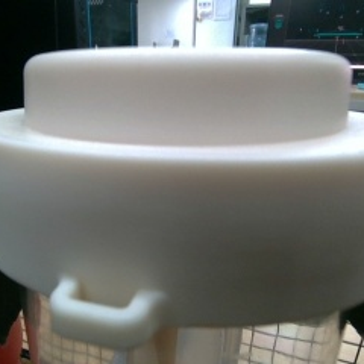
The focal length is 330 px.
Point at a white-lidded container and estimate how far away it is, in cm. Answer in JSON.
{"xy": [194, 205], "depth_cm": 4.4}
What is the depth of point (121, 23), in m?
1.553
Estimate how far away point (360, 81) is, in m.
1.454
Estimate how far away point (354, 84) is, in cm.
142.6
